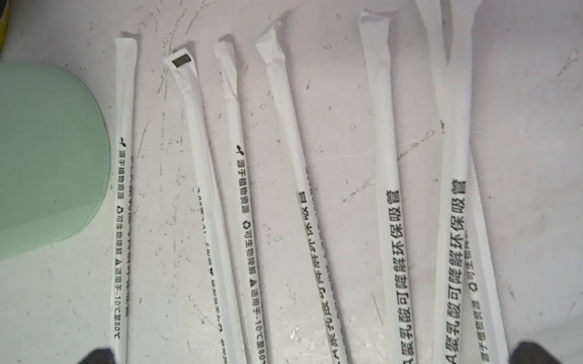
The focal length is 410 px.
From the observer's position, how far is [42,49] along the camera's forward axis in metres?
0.258

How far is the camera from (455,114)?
0.581 ft

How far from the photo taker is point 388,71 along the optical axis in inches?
7.47

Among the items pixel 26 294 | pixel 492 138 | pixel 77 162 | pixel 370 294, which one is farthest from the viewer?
pixel 26 294

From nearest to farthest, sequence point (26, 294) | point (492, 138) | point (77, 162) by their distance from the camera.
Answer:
1. point (492, 138)
2. point (77, 162)
3. point (26, 294)

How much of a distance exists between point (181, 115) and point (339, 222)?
10.3 centimetres

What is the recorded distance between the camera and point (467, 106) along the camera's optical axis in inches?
6.89

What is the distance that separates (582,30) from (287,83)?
13.3cm

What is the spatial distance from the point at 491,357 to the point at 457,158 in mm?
87

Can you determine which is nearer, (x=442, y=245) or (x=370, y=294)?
(x=442, y=245)

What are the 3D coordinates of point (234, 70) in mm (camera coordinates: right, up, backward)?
(-30, 55, -213)

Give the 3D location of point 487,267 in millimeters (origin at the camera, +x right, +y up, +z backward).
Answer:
(89, -35, -189)

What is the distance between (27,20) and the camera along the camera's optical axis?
259 millimetres

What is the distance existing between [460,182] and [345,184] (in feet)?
0.179

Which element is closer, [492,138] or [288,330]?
[492,138]

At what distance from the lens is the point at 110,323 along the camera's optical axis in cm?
26.9

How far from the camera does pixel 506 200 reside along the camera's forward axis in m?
0.185

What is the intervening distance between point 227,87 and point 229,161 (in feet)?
0.123

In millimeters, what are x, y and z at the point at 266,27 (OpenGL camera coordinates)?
(-13, 76, -209)

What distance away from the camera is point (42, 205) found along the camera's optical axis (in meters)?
0.218

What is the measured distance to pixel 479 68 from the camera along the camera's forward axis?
0.589 feet

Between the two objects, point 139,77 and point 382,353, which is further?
point 139,77

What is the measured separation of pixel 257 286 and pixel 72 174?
11.5 centimetres
